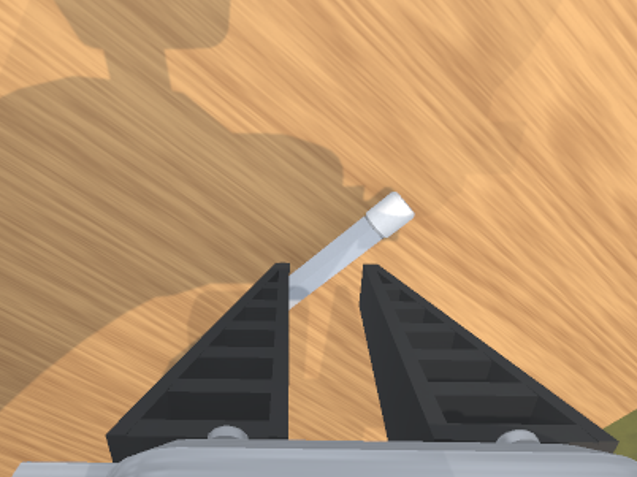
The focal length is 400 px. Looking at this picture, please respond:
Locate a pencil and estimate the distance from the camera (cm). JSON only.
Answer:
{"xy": [350, 246], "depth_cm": 13.1}

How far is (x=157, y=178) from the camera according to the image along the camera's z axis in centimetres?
12.5

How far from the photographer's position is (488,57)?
0.117 meters

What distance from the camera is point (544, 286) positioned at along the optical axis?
0.157 metres

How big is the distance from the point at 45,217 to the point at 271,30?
0.095 m

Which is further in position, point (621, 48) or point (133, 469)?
point (621, 48)

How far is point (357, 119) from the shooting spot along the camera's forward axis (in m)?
0.122

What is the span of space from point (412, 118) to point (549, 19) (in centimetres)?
4.3

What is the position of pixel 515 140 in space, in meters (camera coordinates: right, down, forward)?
(0.061, -0.031, 0.130)

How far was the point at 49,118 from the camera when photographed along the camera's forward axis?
0.372 ft

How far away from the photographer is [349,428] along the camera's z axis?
0.188 metres

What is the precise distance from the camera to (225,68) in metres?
0.112

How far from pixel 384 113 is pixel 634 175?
0.086m

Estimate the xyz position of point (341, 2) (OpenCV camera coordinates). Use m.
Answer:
(0.006, -0.063, 0.107)

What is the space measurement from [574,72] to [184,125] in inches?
4.52

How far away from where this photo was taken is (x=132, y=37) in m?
0.106
